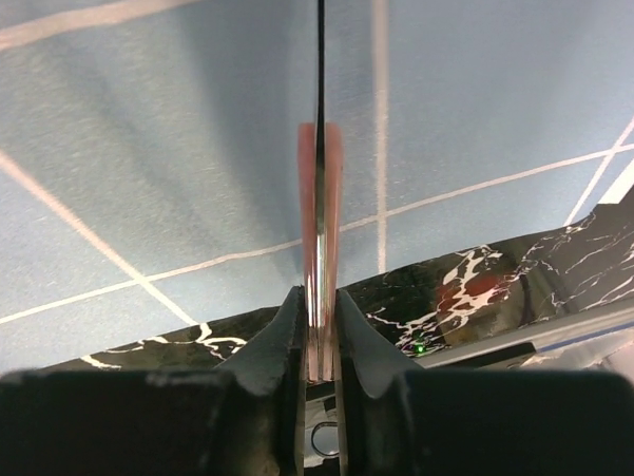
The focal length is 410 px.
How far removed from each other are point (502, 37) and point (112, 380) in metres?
0.099

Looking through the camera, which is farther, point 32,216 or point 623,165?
point 623,165

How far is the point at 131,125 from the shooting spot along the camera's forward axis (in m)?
0.087

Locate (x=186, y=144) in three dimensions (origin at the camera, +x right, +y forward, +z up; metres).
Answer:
(-0.030, 0.095, 0.021)

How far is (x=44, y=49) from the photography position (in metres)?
0.071

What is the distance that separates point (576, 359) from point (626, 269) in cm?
29.6

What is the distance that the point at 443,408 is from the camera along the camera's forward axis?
0.032 m

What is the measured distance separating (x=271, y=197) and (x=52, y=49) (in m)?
0.061

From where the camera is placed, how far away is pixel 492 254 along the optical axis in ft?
0.629

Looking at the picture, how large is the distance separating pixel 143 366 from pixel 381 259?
0.130 m

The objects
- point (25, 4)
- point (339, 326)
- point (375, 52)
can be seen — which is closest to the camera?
point (25, 4)

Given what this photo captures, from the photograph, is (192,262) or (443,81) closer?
(443,81)

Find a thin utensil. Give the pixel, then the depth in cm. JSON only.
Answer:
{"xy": [319, 195], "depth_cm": 10.9}

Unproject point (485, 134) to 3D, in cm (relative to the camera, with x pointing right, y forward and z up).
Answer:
(4.8, 11.7, 3.0)

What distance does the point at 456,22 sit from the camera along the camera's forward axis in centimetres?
8.5

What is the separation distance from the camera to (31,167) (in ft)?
0.296

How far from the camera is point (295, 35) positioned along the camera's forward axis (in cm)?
7.9

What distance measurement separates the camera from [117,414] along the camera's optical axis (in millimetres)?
33
